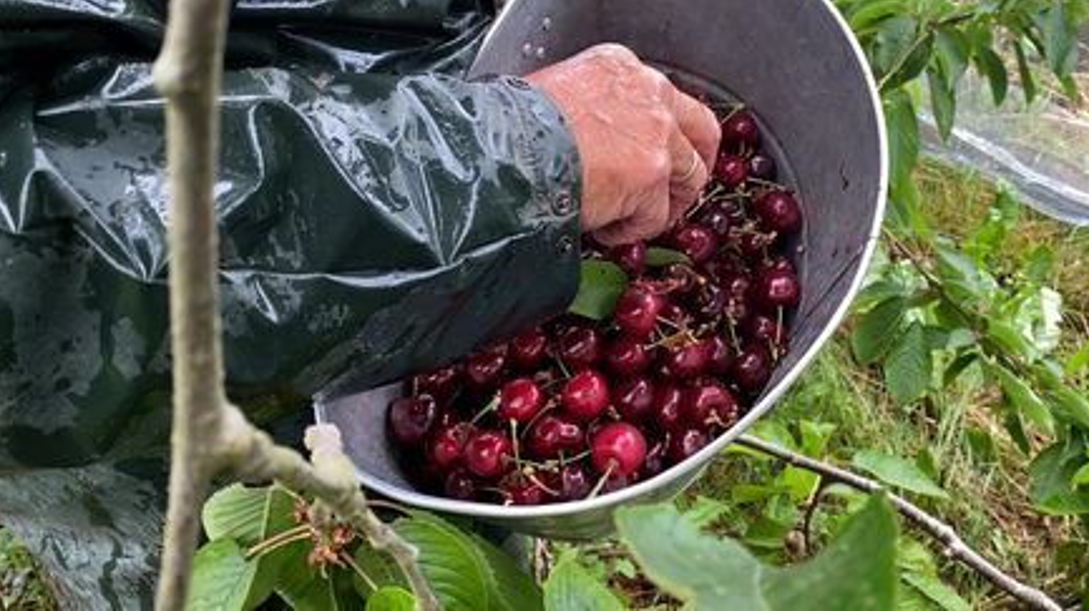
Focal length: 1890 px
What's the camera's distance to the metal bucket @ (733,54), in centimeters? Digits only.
99.5
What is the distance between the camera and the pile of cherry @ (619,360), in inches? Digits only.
36.2
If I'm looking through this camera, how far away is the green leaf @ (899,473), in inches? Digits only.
39.6
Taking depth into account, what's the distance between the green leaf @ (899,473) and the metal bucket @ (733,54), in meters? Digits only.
0.240
